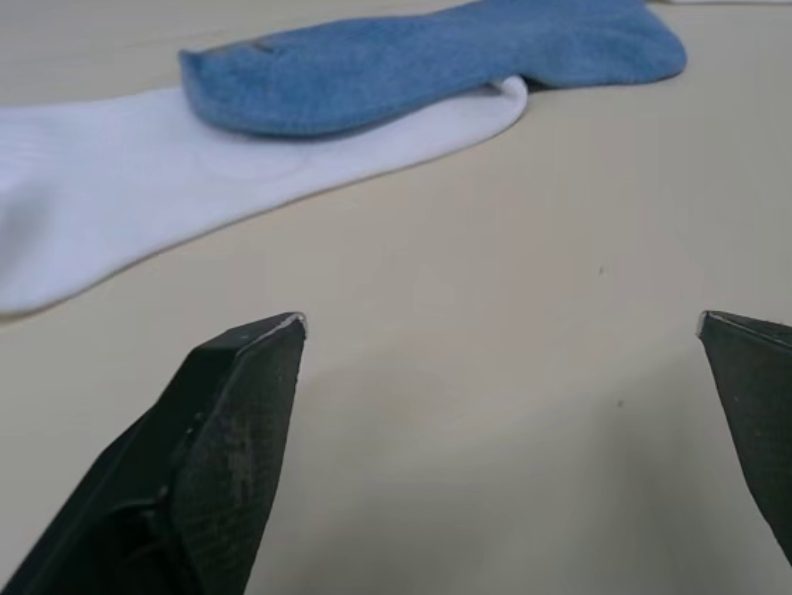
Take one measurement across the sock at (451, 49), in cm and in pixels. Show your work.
True span ~ 20.0 cm
Edge pixels: (186, 92), (655, 17)
Span in pixels = sqrt((655 - 186)**2 + (92 - 17)**2) = 475 px
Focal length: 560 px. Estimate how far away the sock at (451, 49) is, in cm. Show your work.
Depth = focal length * true span / span in pixels = 560 * 20.0 / 475 = 23.6 cm
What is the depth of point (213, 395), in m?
0.07
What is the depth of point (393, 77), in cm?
22.0
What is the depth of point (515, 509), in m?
0.11
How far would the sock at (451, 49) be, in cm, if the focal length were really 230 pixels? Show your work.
Depth = focal length * true span / span in pixels = 230 * 20.0 / 475 = 9.7 cm
